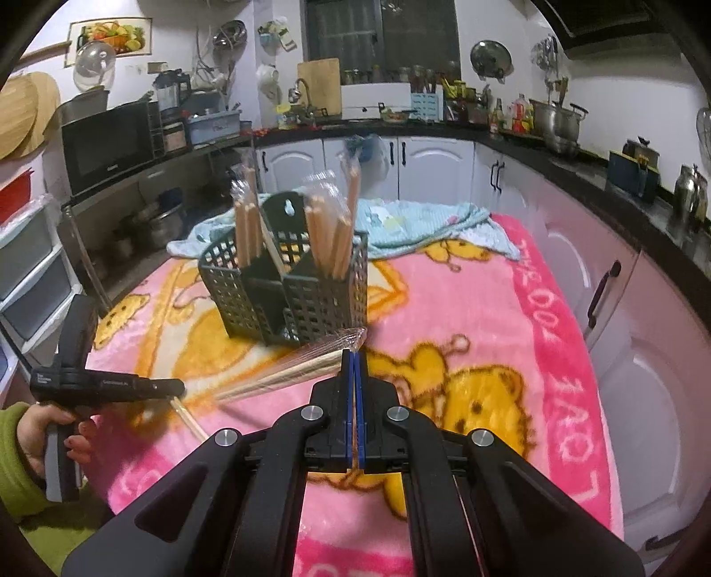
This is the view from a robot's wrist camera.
If you measured from the camera, how much farther would the surface at 359,69 be than the surface at 262,277? Round it.
125 cm

If you measured from the camera, how much farther would the surface at 173,206 be than the surface at 300,450? Round it.
95 cm

If you measured from the camera, how much farther would the surface at 220,377 be than the surface at 246,219? Round it.
6 cm

Find the depth of the surface at 460,365. Round it.
27 cm

Kindly provide the distance between the surface at 460,365 and the surface at 173,206. Round it.
129 cm

Distance from the surface at 220,377 to the surface at 300,450? Round it.
26 cm

